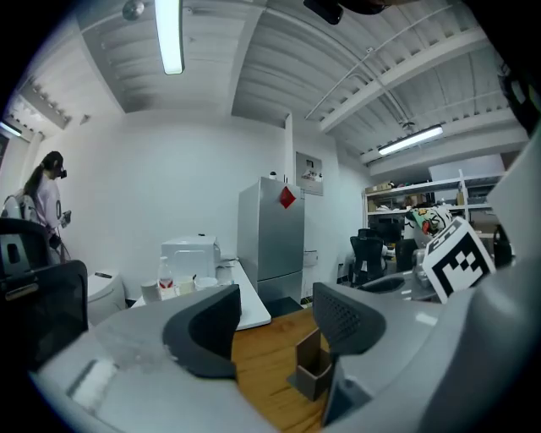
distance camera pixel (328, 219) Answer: 1.77 m
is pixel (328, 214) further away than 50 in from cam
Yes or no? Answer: yes
